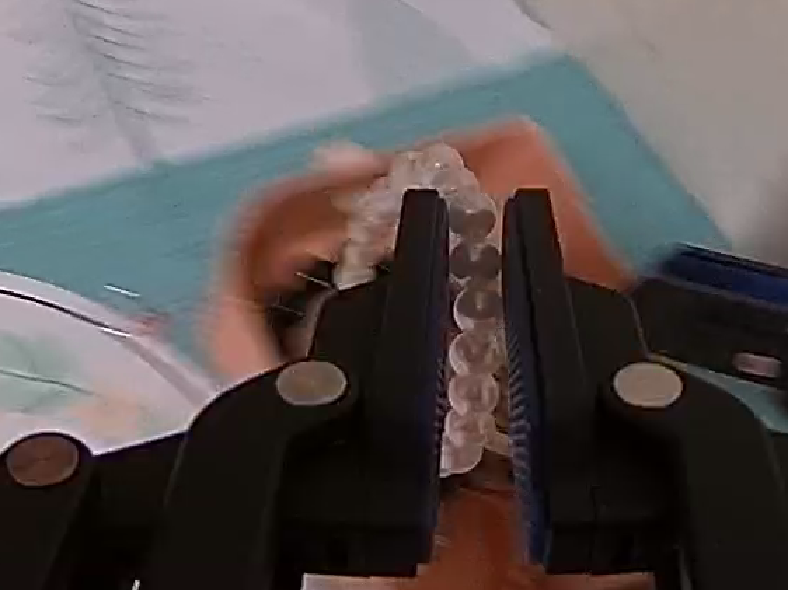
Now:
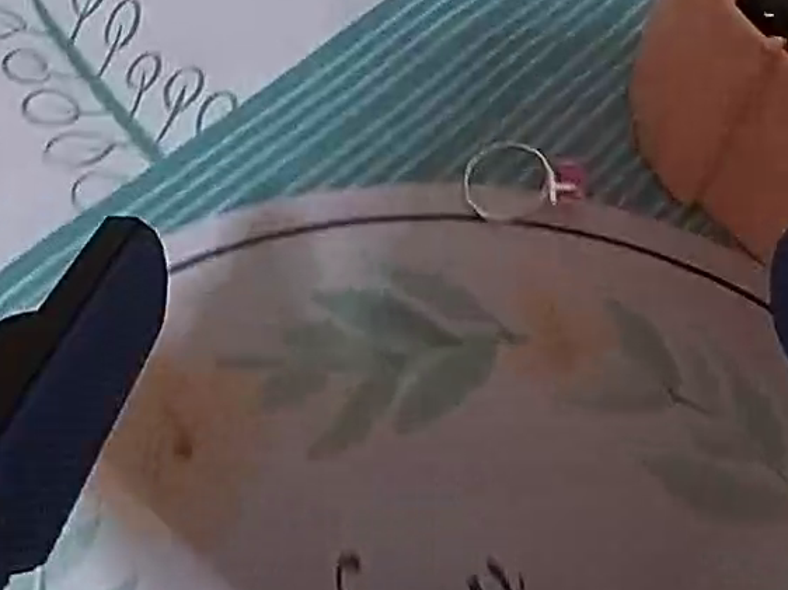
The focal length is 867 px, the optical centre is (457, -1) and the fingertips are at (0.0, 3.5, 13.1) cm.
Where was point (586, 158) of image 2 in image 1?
[169, 316]
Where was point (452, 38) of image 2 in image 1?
[127, 218]
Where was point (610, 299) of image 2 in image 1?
[141, 394]
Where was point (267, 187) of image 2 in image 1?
out of view
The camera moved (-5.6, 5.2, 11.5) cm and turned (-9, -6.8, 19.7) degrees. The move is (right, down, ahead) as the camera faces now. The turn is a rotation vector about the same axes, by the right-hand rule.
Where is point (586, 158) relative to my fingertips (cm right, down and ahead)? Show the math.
Match in image 1: (169, 316)
Lens distortion: too large to triangulate
Depth: about 16.9 cm
Right of the camera = (x - centre x) * depth / focal length = (586 - 457) * 16.9 / 867 = 2.5 cm
Down from the camera = (y - centre y) * depth / focal length = (158 - (-1)) * 16.9 / 867 = 3.1 cm
From the fingertips = (right, down, depth) - fingertips = (2.5, 3.1, 16.9) - (0.0, 3.5, 13.1) = (2.5, -0.4, 3.8) cm
Between the fingers? no
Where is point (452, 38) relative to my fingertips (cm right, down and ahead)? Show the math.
Match in image 1: (127, 218)
Lens distortion: too large to triangulate
Depth: about 18.7 cm
Right of the camera = (x - centre x) * depth / focal length = (452 - 457) * 18.7 / 867 = -0.1 cm
Down from the camera = (y - centre y) * depth / focal length = (38 - (-1)) * 18.7 / 867 = 0.8 cm
From the fingertips = (right, down, depth) - fingertips = (-0.1, 0.8, 18.7) - (0.0, 3.5, 13.1) = (-0.1, -2.7, 5.6) cm
Between the fingers? no
